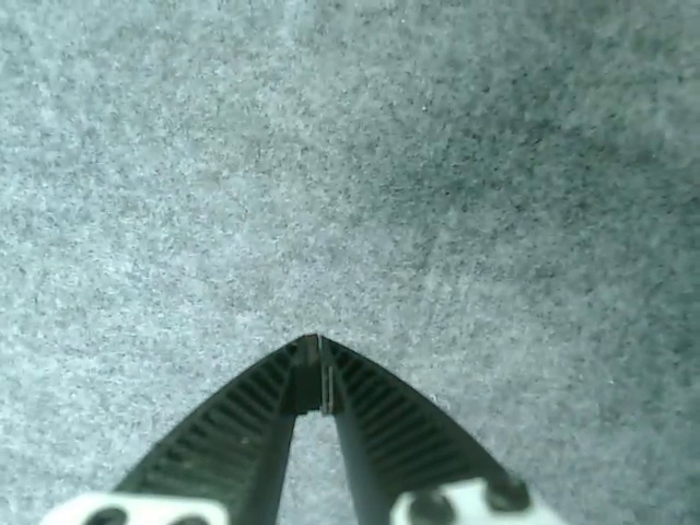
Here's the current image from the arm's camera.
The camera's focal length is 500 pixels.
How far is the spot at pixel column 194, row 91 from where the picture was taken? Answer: The depth is 161 millimeters.
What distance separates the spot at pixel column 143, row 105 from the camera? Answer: Approximately 163 millimeters.
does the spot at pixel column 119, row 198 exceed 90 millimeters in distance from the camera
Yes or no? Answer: Yes.
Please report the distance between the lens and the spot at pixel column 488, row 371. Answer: About 189 millimeters from the camera.
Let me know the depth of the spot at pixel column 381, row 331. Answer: Around 185 millimeters.
